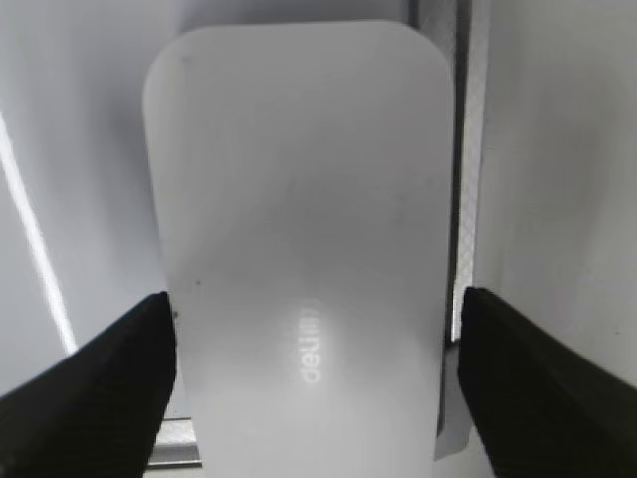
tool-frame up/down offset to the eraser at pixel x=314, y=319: Up 0.5 centimeters.
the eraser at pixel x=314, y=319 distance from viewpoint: 11.4 centimeters.
